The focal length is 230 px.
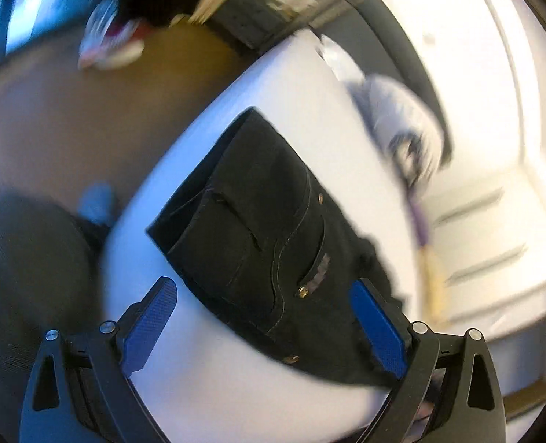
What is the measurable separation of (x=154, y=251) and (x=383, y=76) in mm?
2217

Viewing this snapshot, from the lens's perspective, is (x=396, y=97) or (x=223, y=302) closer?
(x=223, y=302)

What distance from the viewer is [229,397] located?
0.469 feet

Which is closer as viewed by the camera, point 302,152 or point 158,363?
point 158,363

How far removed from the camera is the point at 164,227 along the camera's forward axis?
0.482ft

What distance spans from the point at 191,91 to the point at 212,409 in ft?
4.164

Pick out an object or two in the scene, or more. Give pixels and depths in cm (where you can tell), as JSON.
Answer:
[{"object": "black jeans", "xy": [270, 237]}, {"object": "white bed", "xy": [299, 102], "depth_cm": 44.8}]

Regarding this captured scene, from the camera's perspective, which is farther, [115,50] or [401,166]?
[401,166]

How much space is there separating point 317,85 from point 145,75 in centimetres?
81.6

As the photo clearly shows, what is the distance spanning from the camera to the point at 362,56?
4.817ft

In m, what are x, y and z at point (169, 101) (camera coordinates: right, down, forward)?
(-0.482, -0.569, 0.892)

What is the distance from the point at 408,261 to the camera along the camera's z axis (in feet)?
2.816

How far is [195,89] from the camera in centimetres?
103.4

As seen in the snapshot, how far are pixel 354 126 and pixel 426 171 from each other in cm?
89.1

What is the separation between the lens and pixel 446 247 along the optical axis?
245.7cm

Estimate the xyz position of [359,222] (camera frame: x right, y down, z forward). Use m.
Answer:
(0.188, 0.003, 0.472)

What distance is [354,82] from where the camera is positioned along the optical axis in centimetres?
122.9

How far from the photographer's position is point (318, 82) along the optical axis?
0.676 metres
